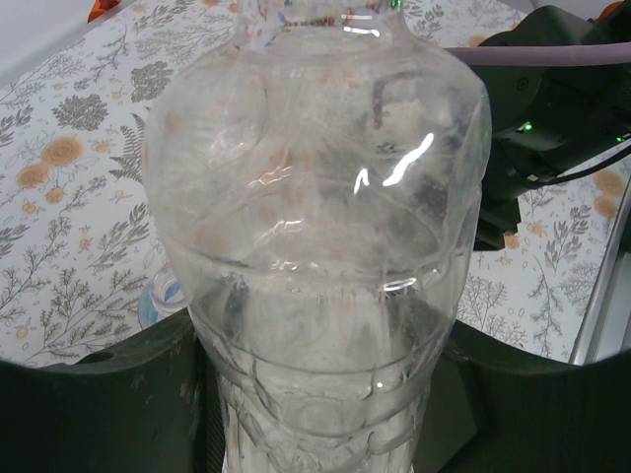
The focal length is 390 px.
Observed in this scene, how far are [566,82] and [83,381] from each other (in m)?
0.231

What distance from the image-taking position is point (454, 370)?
71 millimetres

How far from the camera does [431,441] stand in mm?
89

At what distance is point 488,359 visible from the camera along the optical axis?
0.237 ft

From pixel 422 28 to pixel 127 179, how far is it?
47.6 cm

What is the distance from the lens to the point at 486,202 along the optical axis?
317 millimetres

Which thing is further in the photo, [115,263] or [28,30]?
[28,30]

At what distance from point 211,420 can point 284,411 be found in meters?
0.048

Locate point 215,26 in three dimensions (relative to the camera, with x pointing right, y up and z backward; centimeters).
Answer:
(-13.7, 30.0, -54.3)

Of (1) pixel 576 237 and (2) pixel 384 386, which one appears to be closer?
(2) pixel 384 386

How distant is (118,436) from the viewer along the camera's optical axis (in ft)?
0.200

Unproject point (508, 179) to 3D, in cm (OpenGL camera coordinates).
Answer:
(15.0, 4.4, -29.2)

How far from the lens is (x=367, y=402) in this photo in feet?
0.216

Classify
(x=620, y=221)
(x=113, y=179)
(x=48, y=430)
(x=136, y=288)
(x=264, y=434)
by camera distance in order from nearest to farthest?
(x=48, y=430) → (x=264, y=434) → (x=136, y=288) → (x=113, y=179) → (x=620, y=221)

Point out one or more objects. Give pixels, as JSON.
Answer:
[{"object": "plain bottle", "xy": [326, 246]}]

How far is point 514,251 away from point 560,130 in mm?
243

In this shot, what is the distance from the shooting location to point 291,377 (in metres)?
0.066

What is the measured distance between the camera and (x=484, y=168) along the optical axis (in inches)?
11.68
